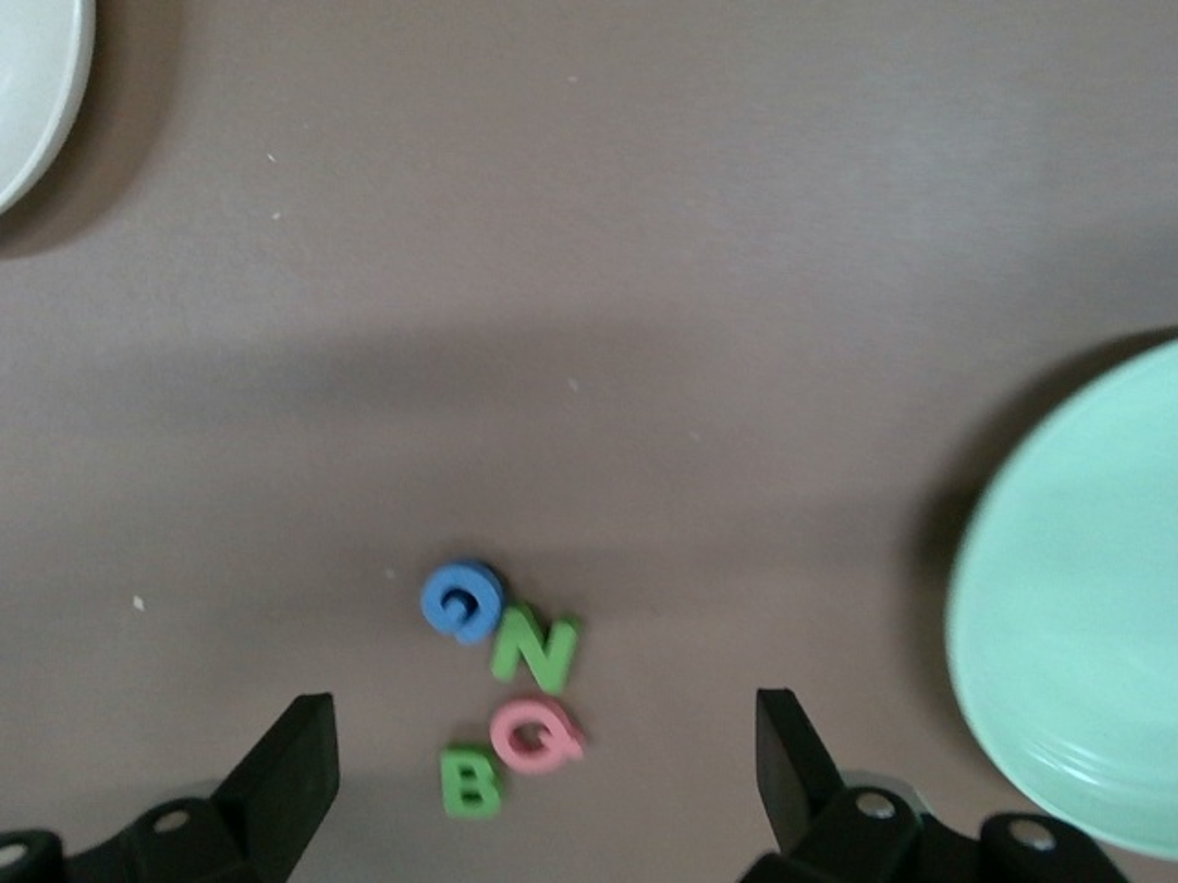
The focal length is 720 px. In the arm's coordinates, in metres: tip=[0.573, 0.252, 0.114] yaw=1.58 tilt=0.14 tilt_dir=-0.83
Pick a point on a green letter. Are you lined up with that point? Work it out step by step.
Green letter: at (521, 639)
Going straight down, the gripper lands at: (593, 534)
Gap right in the image ~ -0.028 m
Gap up in the image ~ -0.043 m
Image right, in the arm's axes = (cos(yaw), sin(yaw)) = (cos(1.58), sin(1.58)) = (-0.009, 1.000)
Image up, in the arm's axes = (-sin(yaw), cos(yaw)) = (-1.000, -0.009)
Move = gap right * image right + gap up * image up = -0.028 * (-0.009, 1.000) + (-0.043) * (-1.000, -0.009) = (0.043, -0.028) m
Target = tip + move = (0.573, 0.252) + (0.043, -0.028) = (0.616, 0.224) m
Length of the move = sqrt(0.043**2 + (-0.028)**2) = 0.051 m
Lined up (within 0.02 m)? 0.051 >= 0.02, so no
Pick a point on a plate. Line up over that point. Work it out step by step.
Plate: at (1061, 624)
Going straight down, the gripper lands at: (593, 534)
Gap right in the image ~ 0.178 m
Gap up in the image ~ -0.032 m
Image right, in the arm's axes = (cos(yaw), sin(yaw)) = (cos(1.58), sin(1.58)) = (-0.009, 1.000)
Image up, in the arm's axes = (-sin(yaw), cos(yaw)) = (-1.000, -0.009)
Move = gap right * image right + gap up * image up = 0.178 * (-0.009, 1.000) + (-0.032) * (-1.000, -0.009) = (0.030, 0.178) m
Target = tip + move = (0.573, 0.252) + (0.030, 0.178) = (0.603, 0.430) m
Length of the move = sqrt(0.030**2 + 0.178**2) = 0.181 m
Already lined up (within 0.02 m)? 0.181 >= 0.02, so no
